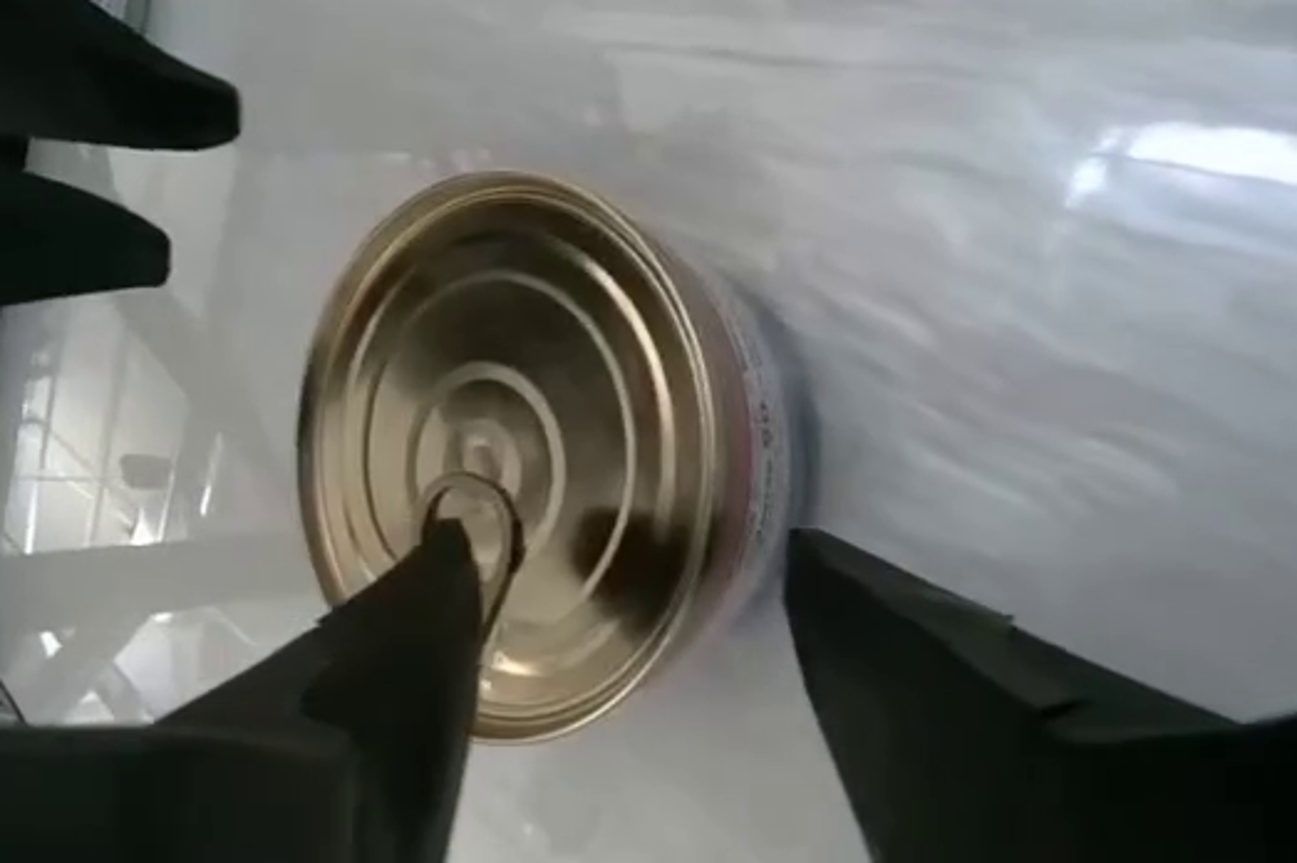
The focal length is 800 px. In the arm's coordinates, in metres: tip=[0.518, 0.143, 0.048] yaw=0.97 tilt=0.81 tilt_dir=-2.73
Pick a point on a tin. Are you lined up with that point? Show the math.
Tin: at (536, 363)
Where the gripper would land if it went straight down: (639, 551)
Offset right in the picture ≈ -0.015 m
Offset up in the picture ≈ 0.026 m
Picture right, in the arm's axes = (cos(yaw), sin(yaw)) = (cos(0.97), sin(0.97)) = (0.565, 0.825)
Picture up, in the arm's axes = (-sin(yaw), cos(yaw)) = (-0.825, 0.565)
Move = offset right × picture right + offset up × picture up = -0.015 × (0.565, 0.825) + 0.026 × (-0.825, 0.565) = (-0.030, 0.002) m
New position = tip + move = (0.518, 0.143) + (-0.030, 0.002) = (0.488, 0.145) m
Distance to move = √((-0.030)² + 0.002²) = 0.030 m
Lined up (within 0.02 m)? 0.030 ≥ 0.02, so no
